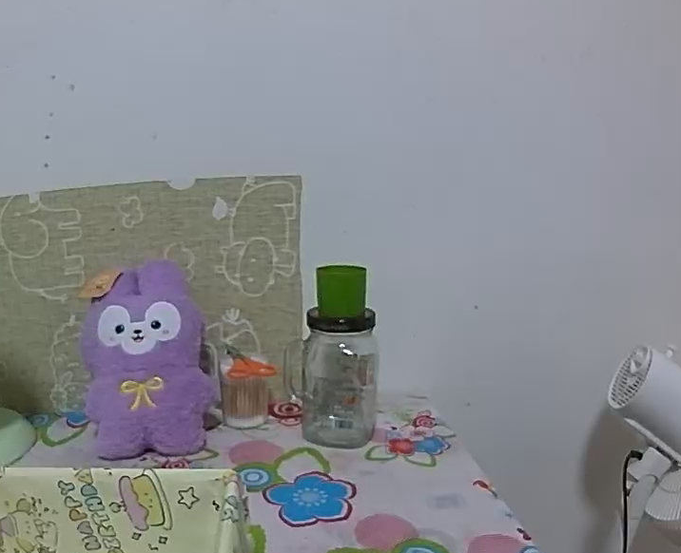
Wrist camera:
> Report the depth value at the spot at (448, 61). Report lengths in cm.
I'd say 70.8 cm.
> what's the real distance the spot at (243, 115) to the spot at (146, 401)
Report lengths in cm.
roughly 34.9 cm
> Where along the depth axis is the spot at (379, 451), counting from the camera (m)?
Depth: 0.600 m.
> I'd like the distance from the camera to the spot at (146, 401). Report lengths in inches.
It's roughly 22.3 in from the lens.
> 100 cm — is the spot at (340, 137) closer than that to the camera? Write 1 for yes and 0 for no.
1
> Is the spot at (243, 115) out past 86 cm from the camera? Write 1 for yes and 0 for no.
0
